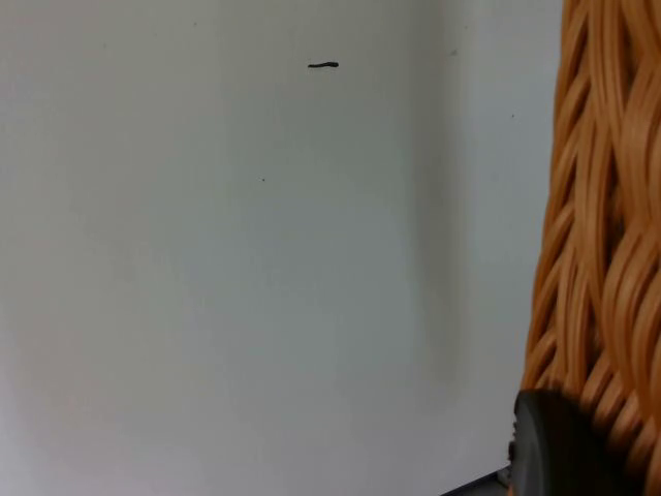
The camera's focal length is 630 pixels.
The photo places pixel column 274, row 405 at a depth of 30 cm.
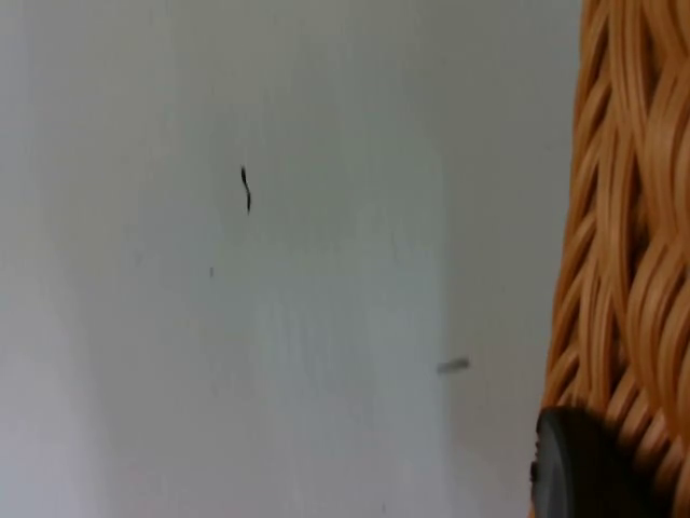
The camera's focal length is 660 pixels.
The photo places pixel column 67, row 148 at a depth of 19 cm.
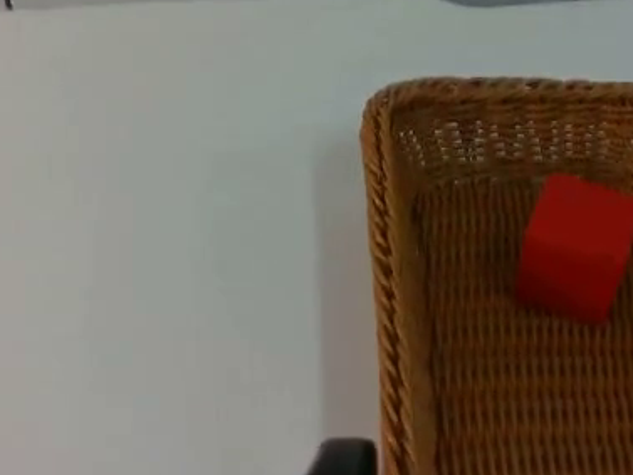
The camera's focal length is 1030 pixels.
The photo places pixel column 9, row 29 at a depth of 67 cm.
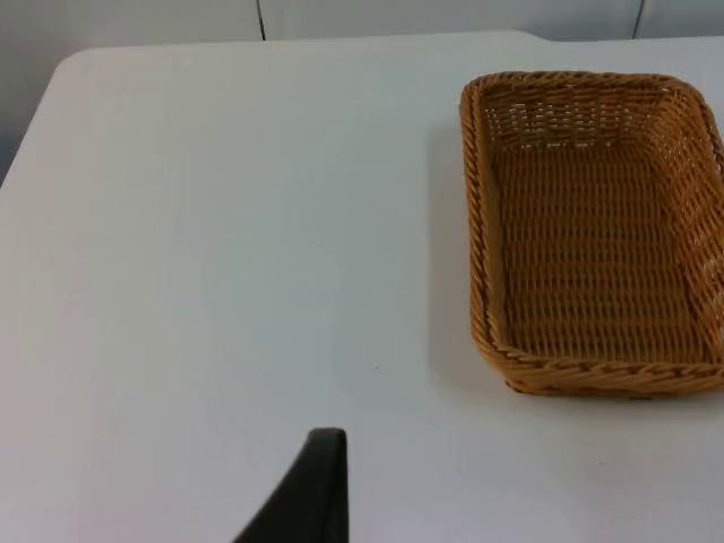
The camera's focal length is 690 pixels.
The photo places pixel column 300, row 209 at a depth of 57 cm.
